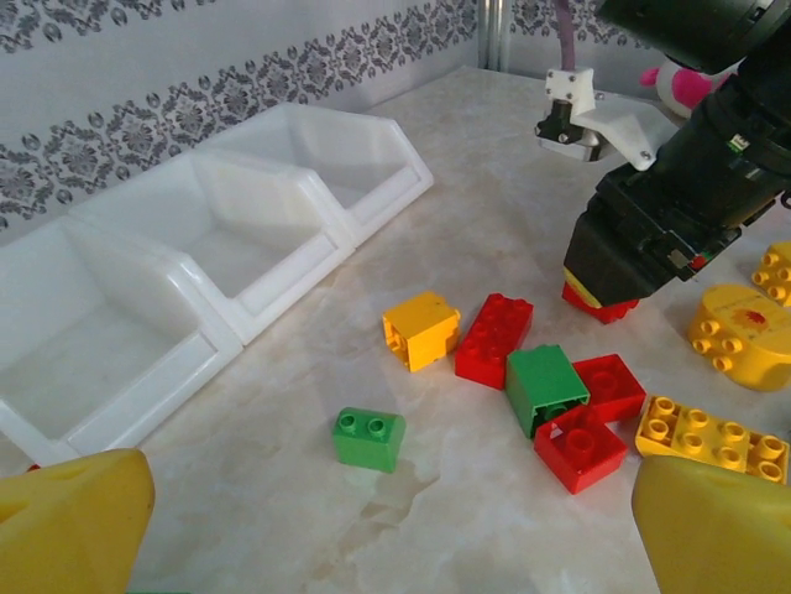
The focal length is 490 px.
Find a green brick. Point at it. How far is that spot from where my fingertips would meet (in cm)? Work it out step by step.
Where the fingertips would meet: pixel (391, 478), depth ~ 9.4 cm
Green brick: pixel (545, 386), depth ~ 26.2 cm
Forward = object depth - fingertip depth = 26.2 - 9.4 = 16.8 cm
Right of the fingertips ~ 8.5 cm
Down from the fingertips ~ 1.2 cm
Straight-line distance = sqrt(forward**2 + right**2 + down**2) = sqrt(16.8**2 + 8.5**2 + 1.2**2) = 18.9 cm
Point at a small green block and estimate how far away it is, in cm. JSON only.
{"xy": [366, 436], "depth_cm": 25.3}
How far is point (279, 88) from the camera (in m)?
0.589
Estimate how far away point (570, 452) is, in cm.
24.1
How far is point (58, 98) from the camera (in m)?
0.441
